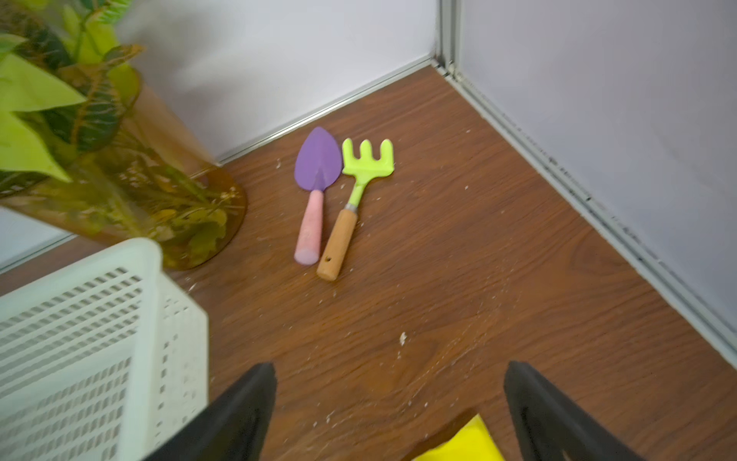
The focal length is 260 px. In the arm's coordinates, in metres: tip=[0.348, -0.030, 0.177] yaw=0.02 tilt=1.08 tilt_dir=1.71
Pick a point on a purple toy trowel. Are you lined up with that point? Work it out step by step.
Purple toy trowel: pixel (318, 165)
Going straight down, the gripper lands at: (421, 405)
Error right in the picture ~ -0.124 m
Error up in the picture ~ 0.282 m
Picture right, in the arm's axes = (cos(yaw), sin(yaw)) = (cos(0.02), sin(0.02)) = (1.000, 0.020)
Picture up, in the arm's axes = (-sin(yaw), cos(yaw)) = (-0.020, 1.000)
Move = error right * picture right + error up * picture up = -0.124 * (1.000, 0.020) + 0.282 * (-0.020, 1.000) = (-0.130, 0.280) m
New position = tip + move = (0.348, -0.030) + (-0.130, 0.280) = (0.218, 0.250) m
Length of the move = sqrt((-0.130)**2 + 0.280**2) = 0.309 m
Lined up (within 0.02 m)? 0.309 >= 0.02, so no
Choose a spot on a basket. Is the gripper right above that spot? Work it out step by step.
Basket: pixel (103, 330)
Going straight down, the gripper lands at: (421, 405)
Error right in the picture ~ -0.340 m
Error up in the picture ~ 0.064 m
Picture right, in the arm's axes = (cos(yaw), sin(yaw)) = (cos(0.02), sin(0.02)) = (1.000, 0.020)
Picture up, in the arm's axes = (-sin(yaw), cos(yaw)) = (-0.020, 1.000)
Move = error right * picture right + error up * picture up = -0.340 * (1.000, 0.020) + 0.064 * (-0.020, 1.000) = (-0.341, 0.057) m
New position = tip + move = (0.348, -0.030) + (-0.341, 0.057) = (0.007, 0.027) m
Length of the move = sqrt((-0.341)**2 + 0.057**2) = 0.346 m
Lined up (within 0.02 m)? 0.346 >= 0.02, so no
